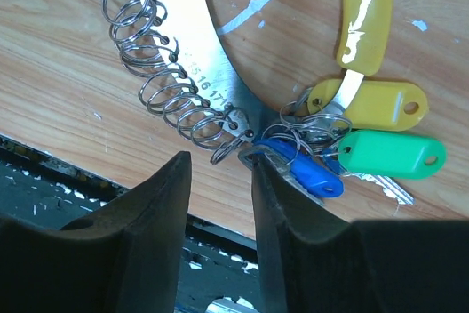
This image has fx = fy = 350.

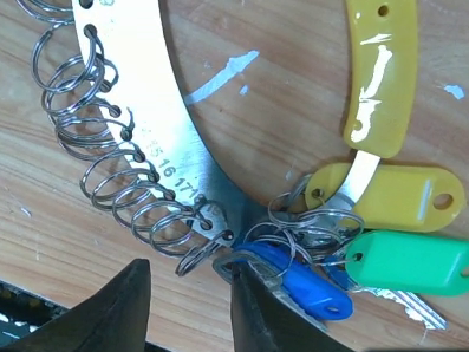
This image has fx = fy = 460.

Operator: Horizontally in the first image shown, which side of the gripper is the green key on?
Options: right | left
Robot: right
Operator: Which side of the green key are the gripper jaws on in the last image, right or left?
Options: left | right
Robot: left
